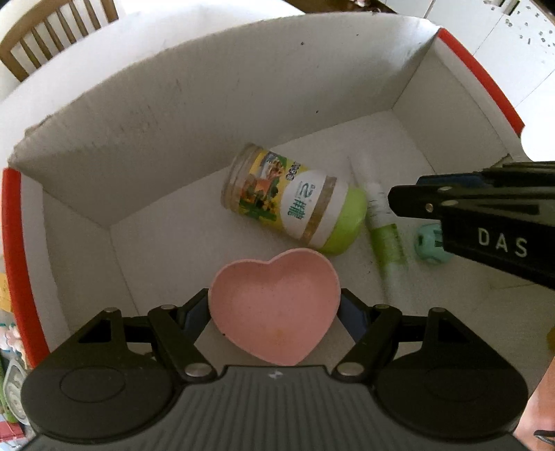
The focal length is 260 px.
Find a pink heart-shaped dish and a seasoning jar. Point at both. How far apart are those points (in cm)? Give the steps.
Pink heart-shaped dish: pixel (276, 307), depth ≈ 12.3 cm
Seasoning jar: pixel (295, 199), depth ≈ 12.5 cm
Difference in the image plane ≈ 5.3 cm
Depth difference = 12.5 - 12.3 = 0.2 cm
Distance = √(difference in the image plane² + depth difference²) = √(5.3² + 0.2²) = 5.3 cm
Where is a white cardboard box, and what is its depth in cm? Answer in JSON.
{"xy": [114, 215], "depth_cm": 15.1}
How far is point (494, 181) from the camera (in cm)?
10.2
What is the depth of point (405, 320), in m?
0.087
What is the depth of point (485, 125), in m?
0.119
